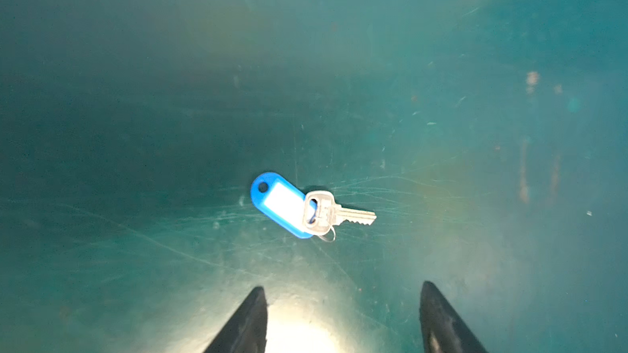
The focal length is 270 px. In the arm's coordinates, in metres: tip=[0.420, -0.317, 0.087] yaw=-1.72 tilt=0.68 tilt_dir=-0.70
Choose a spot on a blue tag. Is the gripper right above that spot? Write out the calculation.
Blue tag: at (276, 198)
Spot straight below the gripper: (289, 244)
Error right in the image ≈ -0.009 m
Error up in the image ≈ 0.027 m
Image right, in the arm's axes = (cos(yaw), sin(yaw)) = (cos(-1.72), sin(-1.72)) = (-0.149, -0.989)
Image up, in the arm's axes = (-sin(yaw), cos(yaw)) = (0.989, -0.149)
Move = error right × image right + error up × image up = -0.009 × (-0.149, -0.989) + 0.027 × (0.989, -0.149) = (0.028, 0.005) m
New position = tip + move = (0.420, -0.317) + (0.028, 0.005) = (0.448, -0.312) m
Distance to move = √(0.028² + 0.005²) = 0.028 m
Lined up (within 0.02 m)? 0.028 ≥ 0.02, so no
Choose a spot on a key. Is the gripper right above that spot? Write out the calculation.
Key: at (332, 214)
Spot straight below the gripper: (289, 244)
Error right in the image ≈ 0.027 m
Error up in the image ≈ 0.015 m
Image right, in the arm's axes = (cos(yaw), sin(yaw)) = (cos(-1.72), sin(-1.72)) = (-0.149, -0.989)
Image up, in the arm's axes = (-sin(yaw), cos(yaw)) = (0.989, -0.149)
Move = error right × image right + error up × image up = 0.027 × (-0.149, -0.989) + 0.015 × (0.989, -0.149) = (0.011, -0.029) m
New position = tip + move = (0.420, -0.317) + (0.011, -0.029) = (0.431, -0.346) m
Distance to move = √(0.011² + (-0.029)²) = 0.031 m
Lined up (within 0.02 m)? 0.031 ≥ 0.02, so no
